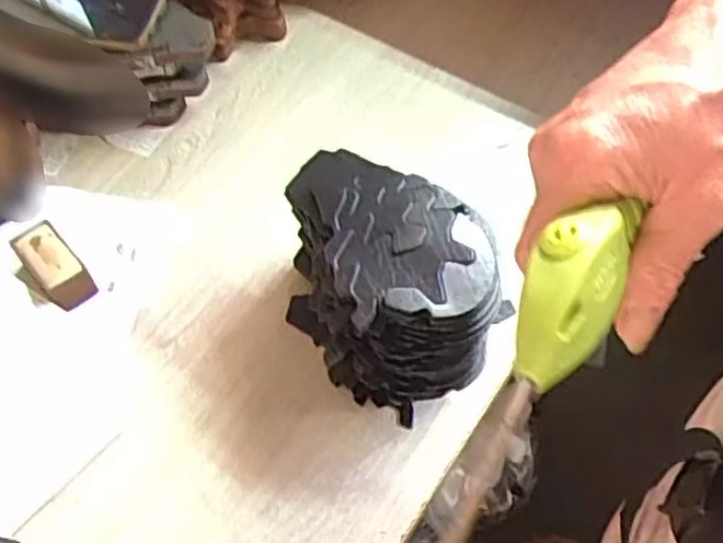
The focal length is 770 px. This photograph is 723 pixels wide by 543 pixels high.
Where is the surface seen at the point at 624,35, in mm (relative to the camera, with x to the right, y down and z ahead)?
(265, -238, 774)

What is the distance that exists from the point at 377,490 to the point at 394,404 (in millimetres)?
63

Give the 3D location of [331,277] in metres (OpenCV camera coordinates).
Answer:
(-0.019, 0.004, 0.494)

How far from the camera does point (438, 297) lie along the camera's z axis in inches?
18.72

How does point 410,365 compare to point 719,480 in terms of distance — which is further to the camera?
point 410,365

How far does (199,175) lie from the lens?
712 mm

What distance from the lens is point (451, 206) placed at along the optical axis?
0.51m

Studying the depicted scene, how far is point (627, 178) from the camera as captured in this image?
282 millimetres

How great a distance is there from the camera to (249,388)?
582 mm

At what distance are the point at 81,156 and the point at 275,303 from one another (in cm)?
25.6

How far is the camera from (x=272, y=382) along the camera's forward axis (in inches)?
22.98

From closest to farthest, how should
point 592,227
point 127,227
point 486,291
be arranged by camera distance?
point 592,227 < point 486,291 < point 127,227

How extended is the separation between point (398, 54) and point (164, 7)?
231mm

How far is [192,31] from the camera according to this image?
688mm

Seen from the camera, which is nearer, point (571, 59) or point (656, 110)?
point (656, 110)

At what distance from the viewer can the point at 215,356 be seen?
59.9 cm

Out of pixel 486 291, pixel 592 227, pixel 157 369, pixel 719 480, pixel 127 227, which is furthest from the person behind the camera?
pixel 127 227

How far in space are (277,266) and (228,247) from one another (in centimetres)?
5.1

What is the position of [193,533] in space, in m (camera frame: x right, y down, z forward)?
(-0.115, 0.179, 0.526)

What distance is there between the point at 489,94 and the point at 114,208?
14.25 inches

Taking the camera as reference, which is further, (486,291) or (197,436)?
(197,436)

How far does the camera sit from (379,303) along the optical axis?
1.562 feet

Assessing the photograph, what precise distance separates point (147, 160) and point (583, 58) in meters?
0.44
